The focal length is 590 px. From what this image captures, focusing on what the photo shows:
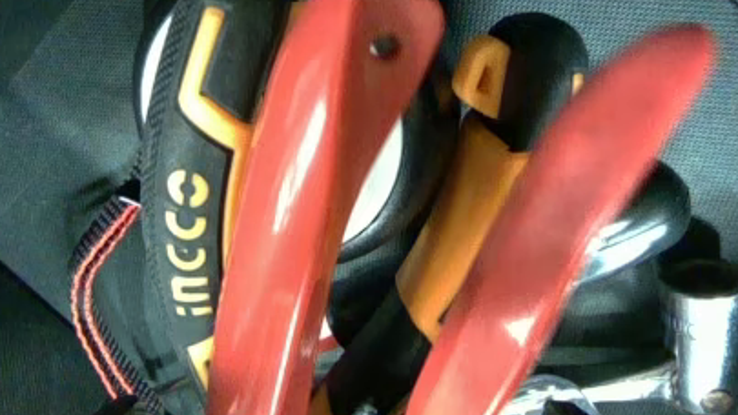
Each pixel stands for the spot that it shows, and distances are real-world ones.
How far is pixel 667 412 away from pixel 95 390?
0.152m

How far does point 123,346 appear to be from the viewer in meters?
0.165

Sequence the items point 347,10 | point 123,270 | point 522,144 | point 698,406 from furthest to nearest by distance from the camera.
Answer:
point 123,270, point 698,406, point 522,144, point 347,10

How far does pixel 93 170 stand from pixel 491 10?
0.100 metres

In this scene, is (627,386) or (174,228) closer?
(174,228)

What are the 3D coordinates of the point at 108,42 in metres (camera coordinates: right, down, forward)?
(-0.058, -0.037, 0.129)

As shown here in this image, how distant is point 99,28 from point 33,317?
8.4 cm

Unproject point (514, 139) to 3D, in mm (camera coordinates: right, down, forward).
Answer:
(21, -10, 88)

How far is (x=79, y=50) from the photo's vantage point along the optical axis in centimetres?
13.0

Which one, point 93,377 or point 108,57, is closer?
point 108,57

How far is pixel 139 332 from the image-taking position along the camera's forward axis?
0.162 meters

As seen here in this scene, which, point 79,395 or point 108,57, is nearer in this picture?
point 108,57

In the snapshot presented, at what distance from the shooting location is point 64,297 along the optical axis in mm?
162

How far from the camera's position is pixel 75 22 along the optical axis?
12.8cm

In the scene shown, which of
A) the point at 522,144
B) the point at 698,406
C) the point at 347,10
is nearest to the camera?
the point at 347,10

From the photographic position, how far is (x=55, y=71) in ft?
0.438

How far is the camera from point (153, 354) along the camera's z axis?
6.49 inches

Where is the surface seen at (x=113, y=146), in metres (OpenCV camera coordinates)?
(-0.061, -0.015, 0.140)

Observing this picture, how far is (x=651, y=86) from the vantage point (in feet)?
0.212

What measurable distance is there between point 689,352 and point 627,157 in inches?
3.02

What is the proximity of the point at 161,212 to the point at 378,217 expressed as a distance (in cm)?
3.6

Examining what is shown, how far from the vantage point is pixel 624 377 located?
0.135m

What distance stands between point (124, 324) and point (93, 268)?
26 millimetres
